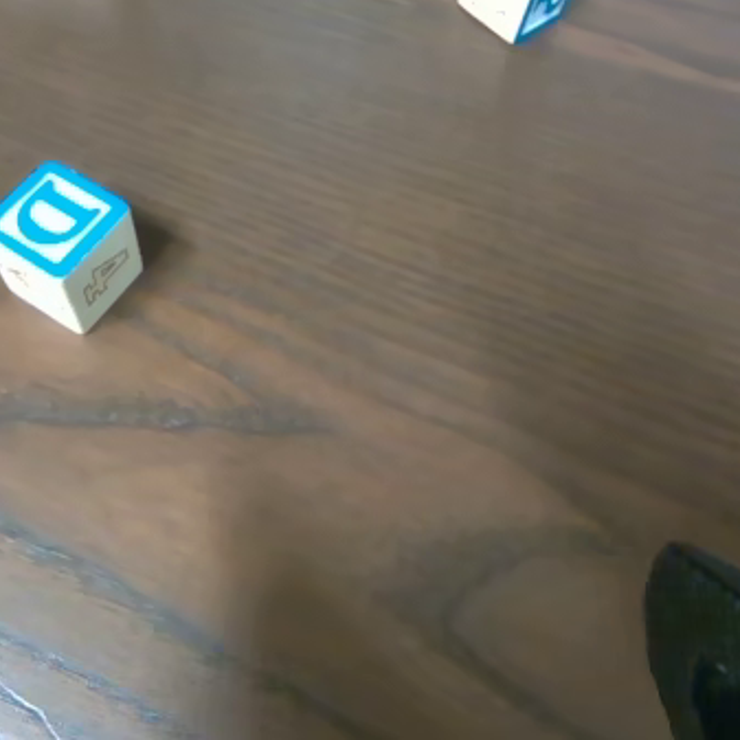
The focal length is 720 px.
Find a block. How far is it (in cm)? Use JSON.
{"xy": [58, 233], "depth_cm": 18.6}
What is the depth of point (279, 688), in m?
0.166
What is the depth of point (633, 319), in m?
0.216
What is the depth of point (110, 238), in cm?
18.9
